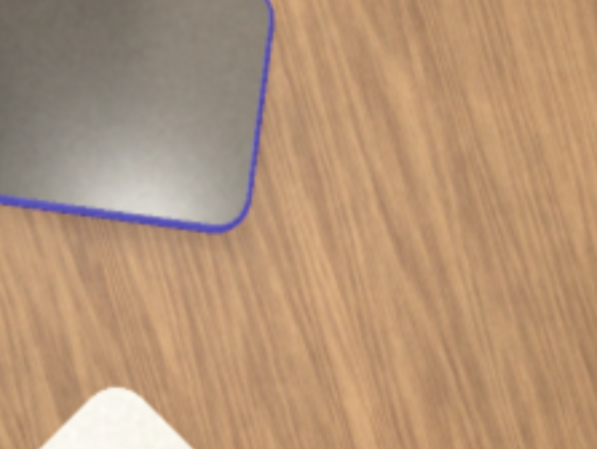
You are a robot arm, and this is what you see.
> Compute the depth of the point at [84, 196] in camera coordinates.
198 mm.
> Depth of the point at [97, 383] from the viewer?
201 mm.
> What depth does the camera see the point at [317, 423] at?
214 mm.
